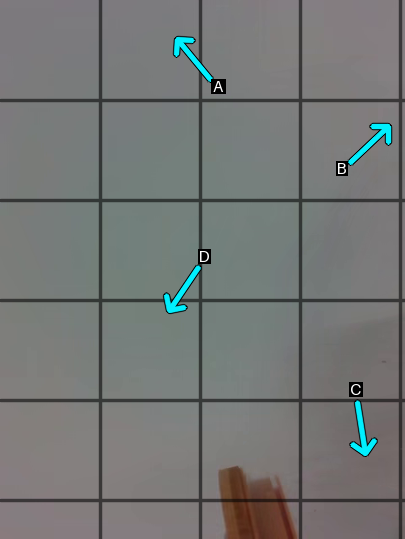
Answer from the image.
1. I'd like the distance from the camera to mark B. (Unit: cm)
37.9 cm
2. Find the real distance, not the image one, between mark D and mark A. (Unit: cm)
19.6 cm
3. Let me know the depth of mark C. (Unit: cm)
41.4 cm
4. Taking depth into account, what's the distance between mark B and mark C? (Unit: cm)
25.6 cm
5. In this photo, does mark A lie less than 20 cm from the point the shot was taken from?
No
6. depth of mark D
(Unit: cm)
39.0 cm
